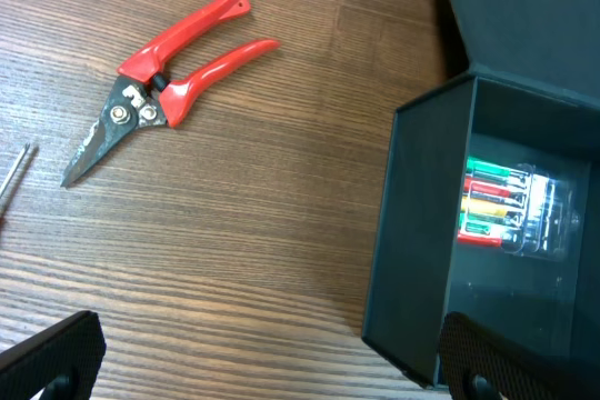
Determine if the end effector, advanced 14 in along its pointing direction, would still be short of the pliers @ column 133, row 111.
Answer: no
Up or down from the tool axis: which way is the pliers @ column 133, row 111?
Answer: Shift up.
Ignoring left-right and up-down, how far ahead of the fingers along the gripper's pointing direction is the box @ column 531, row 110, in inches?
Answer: About 6.6 in.
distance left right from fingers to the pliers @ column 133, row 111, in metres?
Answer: Just about 0.090 m to the left.
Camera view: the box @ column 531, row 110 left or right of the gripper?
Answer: I'd say right.
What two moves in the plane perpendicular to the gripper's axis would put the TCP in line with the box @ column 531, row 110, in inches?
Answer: Move the gripper 6.7 in to the right and 0.9 in up.
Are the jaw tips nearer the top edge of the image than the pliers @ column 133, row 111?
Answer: No.
